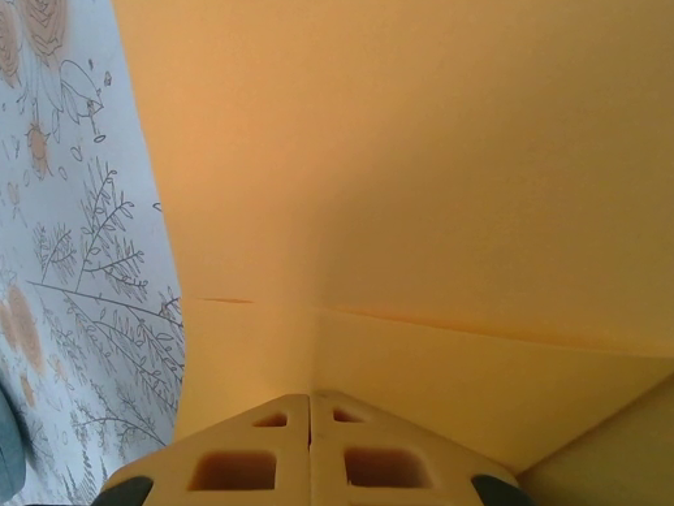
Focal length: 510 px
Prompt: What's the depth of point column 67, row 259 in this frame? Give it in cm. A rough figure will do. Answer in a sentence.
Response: The distance between the lens and point column 67, row 259 is 17 centimetres.

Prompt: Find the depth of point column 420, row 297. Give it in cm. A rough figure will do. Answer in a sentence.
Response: The camera sees point column 420, row 297 at a depth of 7 centimetres.

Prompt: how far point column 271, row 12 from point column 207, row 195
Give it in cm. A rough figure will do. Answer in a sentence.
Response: The Euclidean distance from point column 271, row 12 to point column 207, row 195 measures 4 centimetres.

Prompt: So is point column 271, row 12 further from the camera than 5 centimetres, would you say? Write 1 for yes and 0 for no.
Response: 1

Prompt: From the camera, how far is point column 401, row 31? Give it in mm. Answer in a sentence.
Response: The depth of point column 401, row 31 is 62 millimetres.

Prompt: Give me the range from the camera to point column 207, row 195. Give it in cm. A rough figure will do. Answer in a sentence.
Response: Along the camera's viewing axis, point column 207, row 195 is 10 centimetres out.

